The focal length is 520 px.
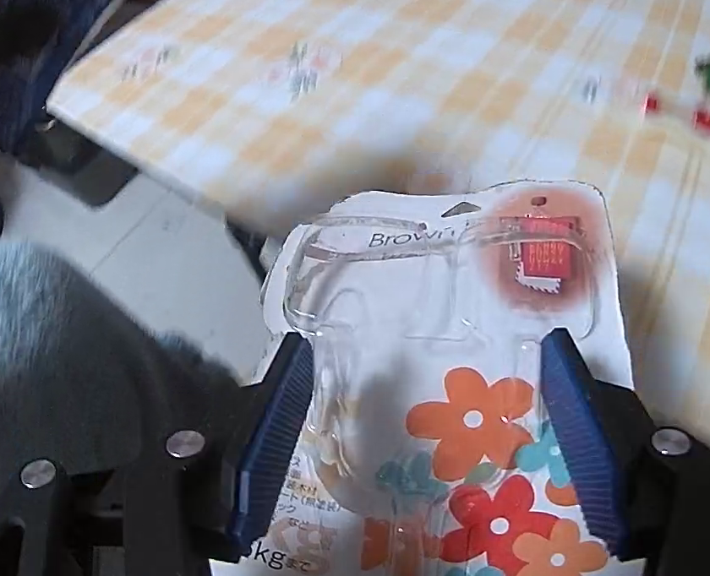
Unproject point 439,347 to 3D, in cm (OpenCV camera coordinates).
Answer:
(2.2, 1.6, 13.6)

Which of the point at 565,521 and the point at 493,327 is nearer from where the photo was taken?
the point at 565,521

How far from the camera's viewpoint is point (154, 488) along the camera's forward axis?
0.233ft

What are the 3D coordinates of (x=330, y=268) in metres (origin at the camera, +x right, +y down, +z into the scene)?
(-0.007, -0.006, 0.153)

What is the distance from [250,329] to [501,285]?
2.514 feet

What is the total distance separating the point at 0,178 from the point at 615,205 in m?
1.65

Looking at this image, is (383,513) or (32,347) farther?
(32,347)

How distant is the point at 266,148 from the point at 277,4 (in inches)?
9.09

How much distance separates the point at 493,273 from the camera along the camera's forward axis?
0.14 meters

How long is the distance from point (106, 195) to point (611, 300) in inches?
47.00

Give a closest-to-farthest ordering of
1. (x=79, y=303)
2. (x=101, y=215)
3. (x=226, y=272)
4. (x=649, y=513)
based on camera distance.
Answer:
(x=649, y=513) < (x=79, y=303) < (x=226, y=272) < (x=101, y=215)

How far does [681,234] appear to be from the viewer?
25.3cm

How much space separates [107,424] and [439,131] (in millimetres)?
295

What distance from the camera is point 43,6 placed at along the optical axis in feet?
0.44

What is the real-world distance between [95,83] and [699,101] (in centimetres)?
56.4

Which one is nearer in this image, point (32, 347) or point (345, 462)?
point (345, 462)

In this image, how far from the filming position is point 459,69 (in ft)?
1.20

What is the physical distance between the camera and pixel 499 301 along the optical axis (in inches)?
5.35

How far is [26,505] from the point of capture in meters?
0.06

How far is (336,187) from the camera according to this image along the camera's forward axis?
321mm

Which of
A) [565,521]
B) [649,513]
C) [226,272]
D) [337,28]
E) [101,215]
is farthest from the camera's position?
[101,215]

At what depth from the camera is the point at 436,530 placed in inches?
4.69

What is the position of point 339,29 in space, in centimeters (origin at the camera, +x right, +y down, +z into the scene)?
(-1.9, -23.0, 42.8)
